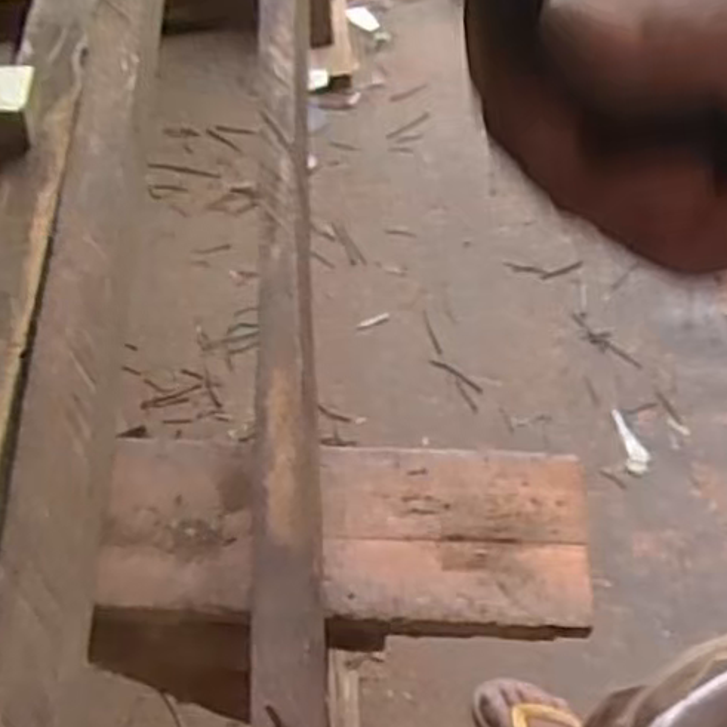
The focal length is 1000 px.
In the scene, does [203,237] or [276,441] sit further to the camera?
[203,237]

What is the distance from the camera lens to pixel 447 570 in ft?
1.757

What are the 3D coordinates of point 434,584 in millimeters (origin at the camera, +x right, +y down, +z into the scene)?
(38, 118, 530)

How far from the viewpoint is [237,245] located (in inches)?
66.01

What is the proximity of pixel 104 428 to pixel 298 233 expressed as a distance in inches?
6.37

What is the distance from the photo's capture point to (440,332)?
1.613m

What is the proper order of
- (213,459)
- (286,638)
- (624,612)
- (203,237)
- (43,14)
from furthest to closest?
(203,237) > (624,612) > (43,14) > (213,459) > (286,638)

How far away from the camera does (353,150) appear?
1.827 m

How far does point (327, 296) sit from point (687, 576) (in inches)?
27.21

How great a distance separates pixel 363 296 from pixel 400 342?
10.5 centimetres

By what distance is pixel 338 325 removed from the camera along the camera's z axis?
5.282 ft

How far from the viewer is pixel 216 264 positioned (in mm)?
1637

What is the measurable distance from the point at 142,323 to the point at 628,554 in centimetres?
79.3

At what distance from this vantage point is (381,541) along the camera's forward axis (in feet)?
1.787

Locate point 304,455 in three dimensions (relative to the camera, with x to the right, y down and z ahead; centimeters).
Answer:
(-3.1, 4.7, 51.0)

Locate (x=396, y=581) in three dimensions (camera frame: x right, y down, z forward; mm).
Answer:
(17, 117, 530)

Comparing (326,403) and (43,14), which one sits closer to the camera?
(43,14)

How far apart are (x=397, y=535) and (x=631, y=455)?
1.013m

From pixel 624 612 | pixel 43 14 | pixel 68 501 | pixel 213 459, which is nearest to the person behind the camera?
pixel 68 501

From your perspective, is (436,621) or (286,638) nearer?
(286,638)

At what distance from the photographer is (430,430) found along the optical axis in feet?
4.973

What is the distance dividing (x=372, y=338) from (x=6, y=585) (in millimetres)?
1159

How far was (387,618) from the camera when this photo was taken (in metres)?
0.519
